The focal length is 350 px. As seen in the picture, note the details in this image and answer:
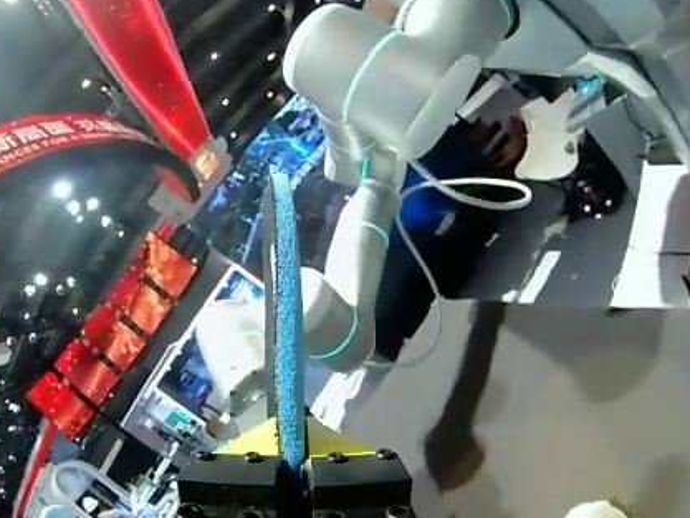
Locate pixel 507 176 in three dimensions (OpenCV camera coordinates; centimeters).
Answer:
(151.7, -79.0, 296.8)

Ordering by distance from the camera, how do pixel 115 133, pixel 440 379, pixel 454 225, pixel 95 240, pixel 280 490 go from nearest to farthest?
pixel 280 490
pixel 440 379
pixel 454 225
pixel 115 133
pixel 95 240

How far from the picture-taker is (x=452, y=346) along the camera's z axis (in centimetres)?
78.4

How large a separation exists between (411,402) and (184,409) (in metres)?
6.05

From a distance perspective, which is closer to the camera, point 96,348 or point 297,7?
point 96,348

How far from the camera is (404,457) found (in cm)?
62.5

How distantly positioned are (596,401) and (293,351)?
454 mm

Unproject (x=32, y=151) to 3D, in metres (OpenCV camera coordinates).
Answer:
(-3.664, -1.434, 2.797)

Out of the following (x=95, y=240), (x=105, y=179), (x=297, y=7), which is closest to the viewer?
(x=105, y=179)

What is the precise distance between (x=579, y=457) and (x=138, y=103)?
18.889ft

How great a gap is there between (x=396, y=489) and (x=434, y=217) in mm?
2557

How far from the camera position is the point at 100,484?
3983mm

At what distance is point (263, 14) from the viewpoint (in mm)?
5556

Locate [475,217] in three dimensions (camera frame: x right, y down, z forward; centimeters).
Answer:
(131.0, -42.9, 333.2)

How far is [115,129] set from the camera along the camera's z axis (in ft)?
13.31

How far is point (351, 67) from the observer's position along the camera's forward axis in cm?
29.9

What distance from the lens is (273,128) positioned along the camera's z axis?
7.272ft

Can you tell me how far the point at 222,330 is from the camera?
0.43 m

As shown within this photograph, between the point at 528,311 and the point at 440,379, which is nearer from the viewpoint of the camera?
the point at 528,311

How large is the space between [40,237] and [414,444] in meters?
5.84

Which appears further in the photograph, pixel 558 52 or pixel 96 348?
pixel 96 348

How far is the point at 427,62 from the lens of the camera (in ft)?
0.98

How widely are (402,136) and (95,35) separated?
4.91 metres
